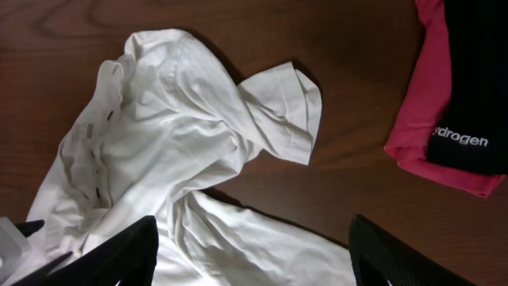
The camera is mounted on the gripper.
The TCP must translate sideways to align with the cloth @ (171, 127), by 103 mm left.
Moving straight along its axis, the tool tip reaches the level of the cloth @ (171, 127) after 233 mm.
